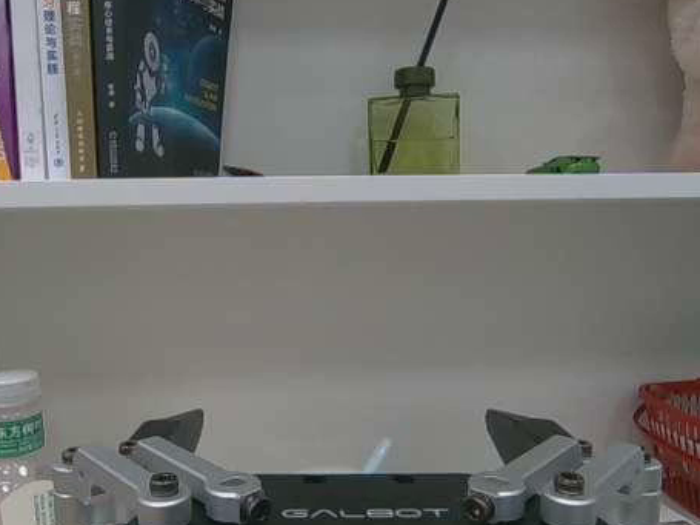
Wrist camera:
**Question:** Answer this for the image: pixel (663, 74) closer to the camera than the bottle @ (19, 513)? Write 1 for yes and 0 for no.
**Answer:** 0

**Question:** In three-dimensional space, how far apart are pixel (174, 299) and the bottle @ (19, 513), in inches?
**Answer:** 10.8in

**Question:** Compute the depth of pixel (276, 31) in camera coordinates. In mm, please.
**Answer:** 636mm

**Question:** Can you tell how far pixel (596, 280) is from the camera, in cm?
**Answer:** 71.6cm

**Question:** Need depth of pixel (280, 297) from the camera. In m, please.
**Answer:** 0.662m

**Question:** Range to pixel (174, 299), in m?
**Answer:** 0.645m

